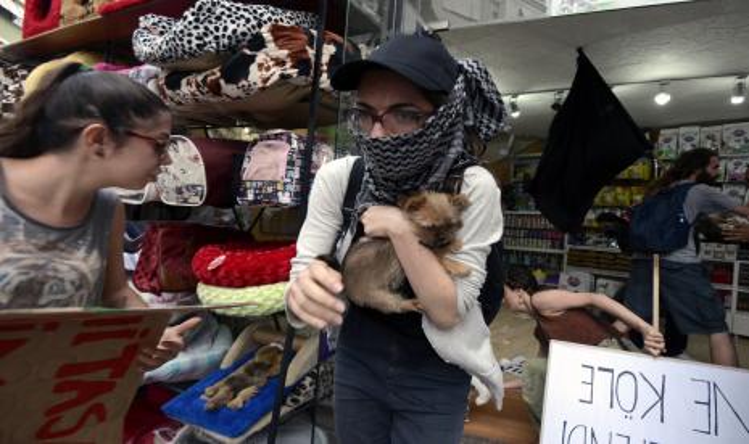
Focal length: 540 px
How far back from the lens is the checkered keffiyeh scarf seen at (429, 145)?
1) 176.7 cm 2) 88.7 cm
Answer: 2
How far into the scene is pixel (5, 359), counting from the camera?
1) 47.7 cm 2) 28.6 cm
Answer: 1
How far is pixel (351, 357) to the black baseball cap seen at (405, 63)?
1) 53.7 cm 2) 104.2 cm 3) 392.8 cm 4) 202.3 cm
Answer: 1
Which lies at the greater depth: pixel (293, 68) or pixel (351, 357)?
1) pixel (293, 68) 2) pixel (351, 357)
Answer: 1
camera to the black baseball cap distance pls
1) 203.4 cm 2) 129.5 cm 3) 82.4 cm
Answer: 3
What is the depth value of the eyeglasses seen at (388, 119)?
1) 88.8 cm 2) 167.1 cm
Answer: 1
In this picture, how far from the camera is pixel (84, 110)?
1) 14.8 cm 2) 27.0 cm 3) 89.6 cm 4) 49.2 cm
Answer: 3
